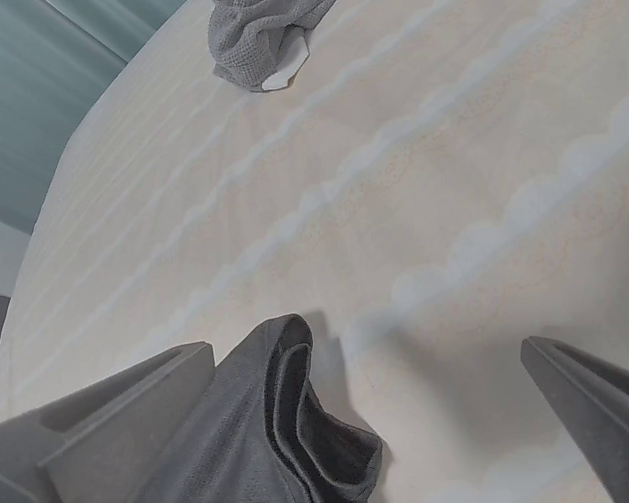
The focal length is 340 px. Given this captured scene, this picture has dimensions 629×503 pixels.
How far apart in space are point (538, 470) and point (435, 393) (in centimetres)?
4.5

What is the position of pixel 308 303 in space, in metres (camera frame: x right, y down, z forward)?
(-0.003, 0.026, 0.171)

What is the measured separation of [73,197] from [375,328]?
0.751m

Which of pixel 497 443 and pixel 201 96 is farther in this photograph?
pixel 201 96

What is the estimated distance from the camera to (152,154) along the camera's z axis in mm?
397

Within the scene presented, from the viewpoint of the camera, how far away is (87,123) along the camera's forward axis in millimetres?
1035

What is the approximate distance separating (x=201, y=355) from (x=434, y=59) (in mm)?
185

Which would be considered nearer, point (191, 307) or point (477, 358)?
point (477, 358)

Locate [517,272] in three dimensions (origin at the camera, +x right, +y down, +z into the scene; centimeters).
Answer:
(7.3, 1.0, 11.3)

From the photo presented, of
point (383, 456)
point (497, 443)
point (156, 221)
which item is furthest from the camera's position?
point (156, 221)

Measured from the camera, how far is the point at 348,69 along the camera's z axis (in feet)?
0.703

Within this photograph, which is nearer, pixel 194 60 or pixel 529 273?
pixel 529 273

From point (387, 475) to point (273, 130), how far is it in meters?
0.220

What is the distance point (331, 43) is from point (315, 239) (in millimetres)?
168

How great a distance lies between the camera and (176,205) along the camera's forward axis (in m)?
0.300

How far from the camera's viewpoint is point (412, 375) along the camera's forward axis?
129mm

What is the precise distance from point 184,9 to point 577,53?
1.055 metres

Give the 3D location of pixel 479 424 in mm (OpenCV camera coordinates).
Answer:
(55, 62, 108)

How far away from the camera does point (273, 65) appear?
25.5 centimetres

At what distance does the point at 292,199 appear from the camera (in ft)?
0.666

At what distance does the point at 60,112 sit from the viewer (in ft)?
4.722

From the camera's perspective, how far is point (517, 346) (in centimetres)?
10.7

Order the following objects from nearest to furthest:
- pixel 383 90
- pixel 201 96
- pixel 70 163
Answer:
pixel 383 90 → pixel 201 96 → pixel 70 163
